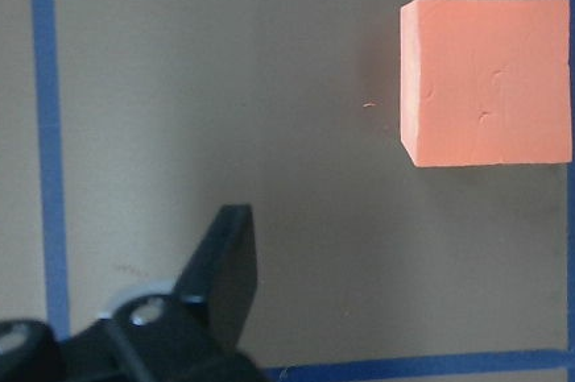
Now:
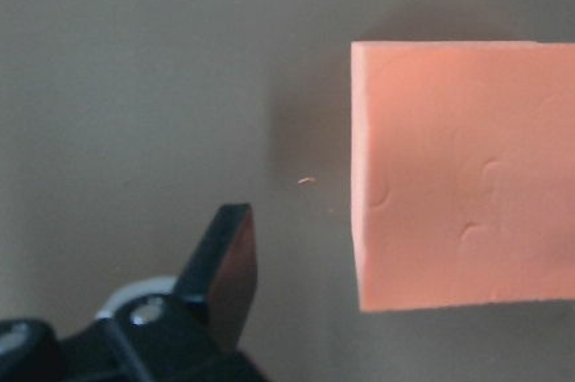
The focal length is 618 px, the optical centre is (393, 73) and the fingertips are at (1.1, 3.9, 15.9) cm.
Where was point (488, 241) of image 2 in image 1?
[497, 123]
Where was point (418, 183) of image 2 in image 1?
[452, 85]
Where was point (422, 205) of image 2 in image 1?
[454, 99]
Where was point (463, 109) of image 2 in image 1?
[478, 39]
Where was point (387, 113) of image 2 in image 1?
[431, 41]
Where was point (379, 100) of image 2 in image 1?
[426, 32]
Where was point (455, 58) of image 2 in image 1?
[473, 7]
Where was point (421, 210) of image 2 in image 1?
[453, 101]
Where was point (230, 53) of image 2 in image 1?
[317, 16]
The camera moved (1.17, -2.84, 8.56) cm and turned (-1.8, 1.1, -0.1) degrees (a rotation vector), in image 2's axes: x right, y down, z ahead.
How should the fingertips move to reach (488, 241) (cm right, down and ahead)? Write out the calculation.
Same point in image 1: (497, 123)
Lens distortion: small
With the camera's turn undone = (497, 123) rotated by (1.8, -1.1, 0.1) degrees = (485, 104)
Parallax in y = 104 − 241 = -137 px
Pixels from centre = 104 − 73 = 31 px
Depth = (focal length × move down − pixels from centre × move ahead) / parallax = (618 × (-2.84) − 31 × 8.56) / (-137) = (-1755.12 − 265.36) / (-137) = -2020.48 / (-137) = 14.7 cm
Right of the camera = (x − centre x) × depth / focal length = (488 − 393) × 14.7 / 618 = 2.3 cm
Down from the camera = (y − centre y) × depth / focal length = (241 − 73) × 14.7 / 618 = 4.0 cm
Offset = (right, down, depth) − fingertips = (2.3, 4.0, 14.7) − (1.1, 3.9, 15.9) = (1.2, 0.1, -1.2) cm
Is that point where the fingertips would close? yes
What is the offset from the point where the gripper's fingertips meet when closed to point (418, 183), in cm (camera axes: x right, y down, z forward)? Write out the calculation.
Same point in image 1: (452, 85)
Lens distortion: small
With the camera's turn undone = (452, 85) rotated by (1.8, -1.1, 0.1) degrees = (440, 66)
Parallax in y = 66 − 183 = -117 px
Pixels from centre = 66 − 73 = -7 px
Depth = (focal length × move down − pixels from centre × move ahead) / parallax = (618 × (-2.84) − (-7) × 8.56) / (-117) = (-1755.12 − (-59.92)) / (-117) = -1695.2 / (-117) = 14.5 cm
Right of the camera = (x − centre x) × depth / focal length = (418 − 393) × 14.5 / 618 = 0.6 cm
Down from the camera = (y − centre y) × depth / focal length = (183 − 73) × 14.5 / 618 = 2.6 cm
Offset = (right, down, depth) − fingertips = (0.6, 2.6, 14.5) − (1.1, 3.9, 15.9) = (-0.5, -1.3, -1.4) cm
Is that point where the fingertips would close? maybe
